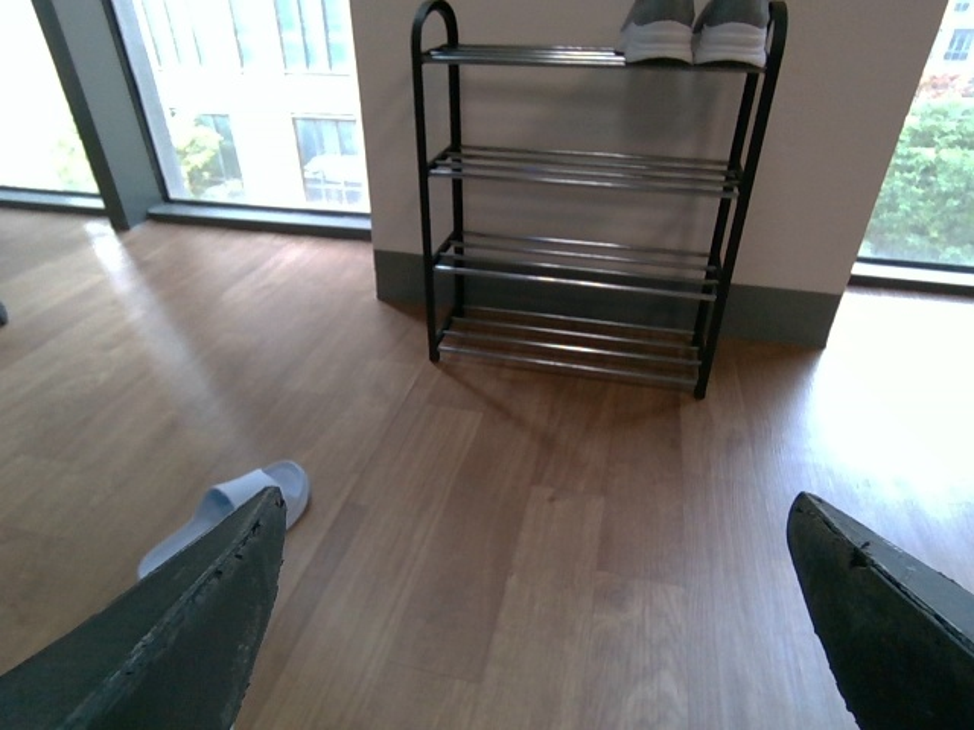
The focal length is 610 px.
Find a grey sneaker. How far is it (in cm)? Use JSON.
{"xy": [658, 29], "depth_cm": 75.5}
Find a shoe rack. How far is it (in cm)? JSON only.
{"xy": [664, 356], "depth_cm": 116.0}
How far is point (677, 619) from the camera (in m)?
0.672
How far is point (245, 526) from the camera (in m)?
0.086
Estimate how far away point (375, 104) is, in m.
1.199
